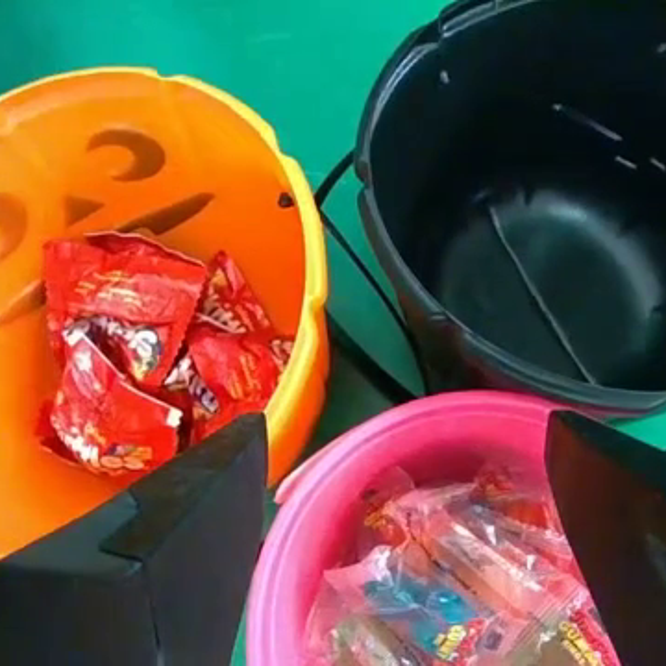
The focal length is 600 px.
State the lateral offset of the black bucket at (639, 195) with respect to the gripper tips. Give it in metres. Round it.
Right 0.13 m

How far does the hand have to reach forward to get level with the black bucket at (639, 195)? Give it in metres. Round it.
0.22 m

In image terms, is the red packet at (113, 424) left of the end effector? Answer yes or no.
Yes

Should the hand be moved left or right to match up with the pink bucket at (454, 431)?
Right

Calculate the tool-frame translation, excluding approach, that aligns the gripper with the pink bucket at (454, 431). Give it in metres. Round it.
Right 0.02 m; down 0.05 m

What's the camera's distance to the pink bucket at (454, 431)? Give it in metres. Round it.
0.21 m

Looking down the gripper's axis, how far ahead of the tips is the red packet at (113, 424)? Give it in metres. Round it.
0.14 m

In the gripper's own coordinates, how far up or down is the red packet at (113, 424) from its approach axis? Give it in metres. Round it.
Down 0.07 m

